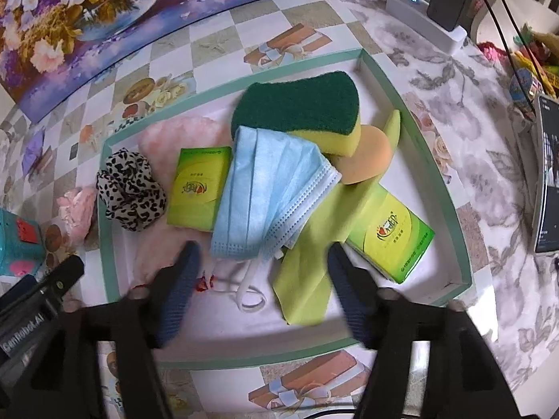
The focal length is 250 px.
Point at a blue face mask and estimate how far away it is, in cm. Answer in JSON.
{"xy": [279, 177], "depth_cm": 15.9}
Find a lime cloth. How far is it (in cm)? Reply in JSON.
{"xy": [301, 283], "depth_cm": 15.6}
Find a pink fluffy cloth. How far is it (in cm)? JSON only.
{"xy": [76, 204], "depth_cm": 20.5}
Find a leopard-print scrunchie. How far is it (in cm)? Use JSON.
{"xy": [135, 198], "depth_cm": 19.1}
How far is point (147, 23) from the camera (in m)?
0.295
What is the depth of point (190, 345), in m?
0.173
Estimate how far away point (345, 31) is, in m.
0.248
